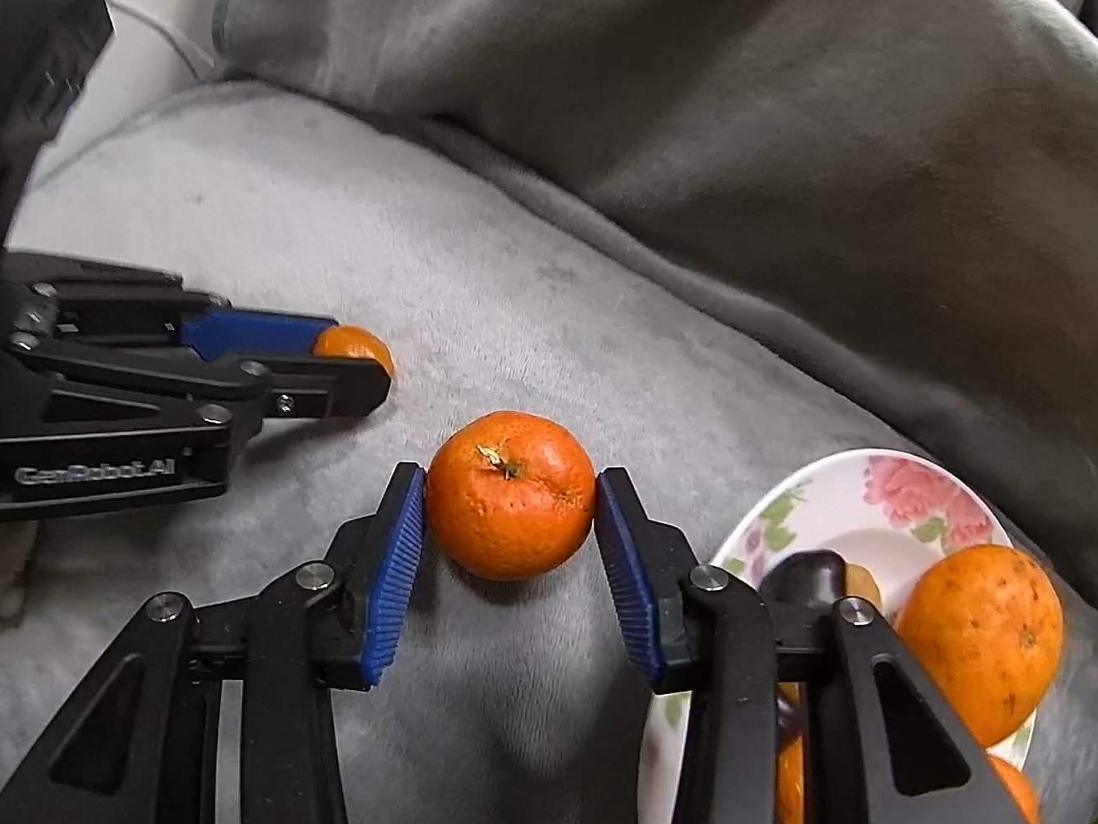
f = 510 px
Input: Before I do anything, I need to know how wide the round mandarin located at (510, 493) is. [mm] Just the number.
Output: 39
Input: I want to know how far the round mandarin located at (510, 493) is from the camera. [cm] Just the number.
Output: 10.7
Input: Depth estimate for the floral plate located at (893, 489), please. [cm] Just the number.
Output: 13.7
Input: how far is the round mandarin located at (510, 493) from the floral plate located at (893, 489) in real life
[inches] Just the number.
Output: 5.5
